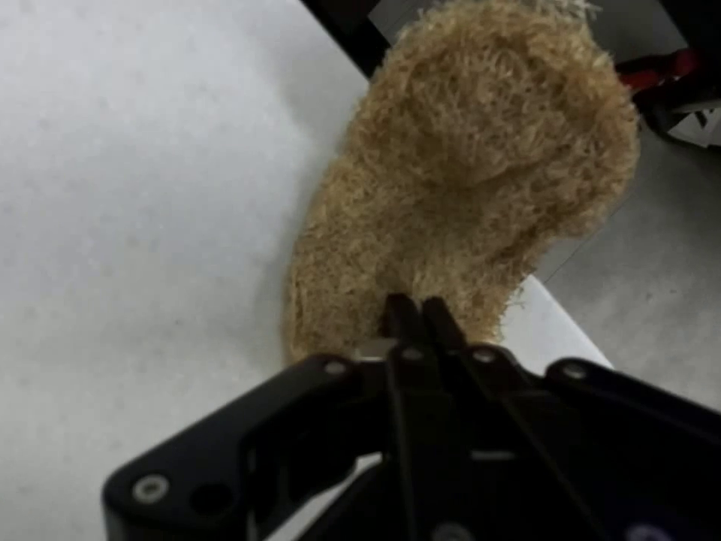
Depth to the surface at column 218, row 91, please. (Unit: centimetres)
Depth: 16.2 centimetres.
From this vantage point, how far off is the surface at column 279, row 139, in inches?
Roughly 6.6 inches from the viewpoint.
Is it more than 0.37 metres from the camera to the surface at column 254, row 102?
no
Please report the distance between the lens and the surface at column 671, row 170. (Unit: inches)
50.0 inches or so.
